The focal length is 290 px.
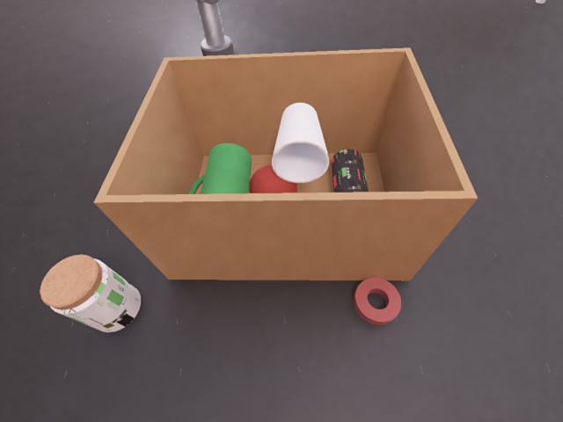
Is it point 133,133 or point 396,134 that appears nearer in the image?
point 133,133

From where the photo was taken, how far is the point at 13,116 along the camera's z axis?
31.07 inches

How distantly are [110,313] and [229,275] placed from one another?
17.2cm

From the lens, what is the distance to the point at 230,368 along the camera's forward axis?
1.358 ft

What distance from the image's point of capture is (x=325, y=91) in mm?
520

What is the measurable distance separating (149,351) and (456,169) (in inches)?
18.66

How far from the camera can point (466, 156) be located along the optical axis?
62.1cm

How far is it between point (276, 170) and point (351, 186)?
152mm

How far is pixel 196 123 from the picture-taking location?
585 mm

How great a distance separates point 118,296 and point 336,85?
0.480 meters

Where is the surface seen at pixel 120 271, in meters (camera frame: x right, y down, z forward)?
(-0.280, 0.105, 0.510)

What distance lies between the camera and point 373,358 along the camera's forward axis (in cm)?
41.2

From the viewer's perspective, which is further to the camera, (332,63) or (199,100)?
(199,100)

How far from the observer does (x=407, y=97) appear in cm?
45.1

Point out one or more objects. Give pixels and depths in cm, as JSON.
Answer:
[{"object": "jar", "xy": [91, 294], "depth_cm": 36.6}, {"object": "cup", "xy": [300, 155], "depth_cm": 47.1}]

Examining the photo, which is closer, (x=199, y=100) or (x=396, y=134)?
(x=396, y=134)

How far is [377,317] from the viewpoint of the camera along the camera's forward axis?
42.5 cm

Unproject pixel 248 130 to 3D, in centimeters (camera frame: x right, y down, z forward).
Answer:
(-6.7, -16.4, 59.6)
